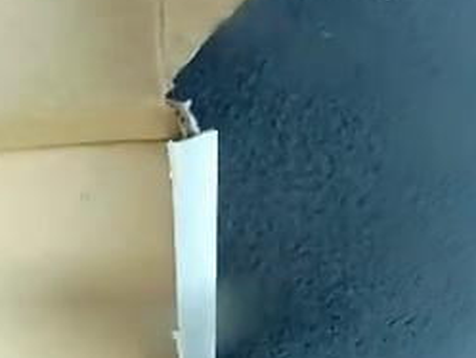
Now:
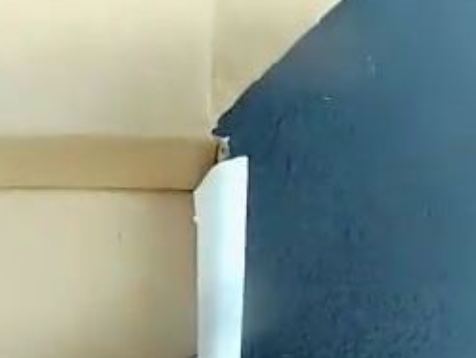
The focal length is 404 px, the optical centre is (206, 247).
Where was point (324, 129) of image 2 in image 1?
[315, 77]
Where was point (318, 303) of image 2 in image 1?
[303, 283]
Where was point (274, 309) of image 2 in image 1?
[252, 290]
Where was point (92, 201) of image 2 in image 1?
[41, 176]
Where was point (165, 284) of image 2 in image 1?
[128, 265]
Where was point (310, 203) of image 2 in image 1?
[296, 169]
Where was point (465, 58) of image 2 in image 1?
out of view
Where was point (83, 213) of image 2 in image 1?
[32, 190]
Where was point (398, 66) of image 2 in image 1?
out of view
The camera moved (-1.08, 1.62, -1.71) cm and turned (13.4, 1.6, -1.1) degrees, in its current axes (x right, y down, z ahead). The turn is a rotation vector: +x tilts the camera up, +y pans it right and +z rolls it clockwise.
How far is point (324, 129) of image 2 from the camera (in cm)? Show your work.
Same point in image 1: (315, 77)
Lens distortion: too large to triangulate
Depth: about 11.0 cm
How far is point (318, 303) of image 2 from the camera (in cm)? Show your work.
Same point in image 1: (303, 283)
Lens distortion: small
Corrected for the turn = (303, 283) rotated by (-13.4, -1.6, 1.1) degrees = (294, 383)
Shift in y = 383 - 303 = 80 px
Pixels from centre = 383 - 247 = 136 px
Depth = (focal length * move down - pixels from centre * move ahead) / shift = (404 * 1.62 - 136 * (-1.71)) / 80 = (654.48 - (-232.56)) / 80 = 887.04 / 80 = 11.1 cm
